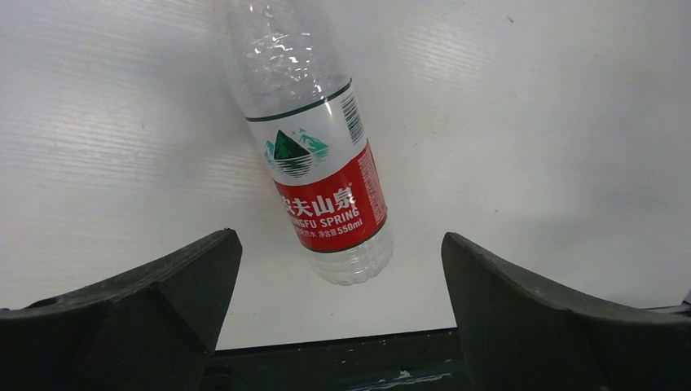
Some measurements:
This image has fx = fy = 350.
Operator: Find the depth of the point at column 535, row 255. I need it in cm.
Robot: Around 40.1 cm
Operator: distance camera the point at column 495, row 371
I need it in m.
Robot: Around 0.093 m
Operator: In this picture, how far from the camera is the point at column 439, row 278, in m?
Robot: Around 0.356 m
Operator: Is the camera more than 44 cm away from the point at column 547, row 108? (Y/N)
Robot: N
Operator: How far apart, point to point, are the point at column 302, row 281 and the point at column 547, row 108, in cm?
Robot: Around 26.8 cm
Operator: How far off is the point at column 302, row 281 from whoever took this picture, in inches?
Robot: Around 11.5 in
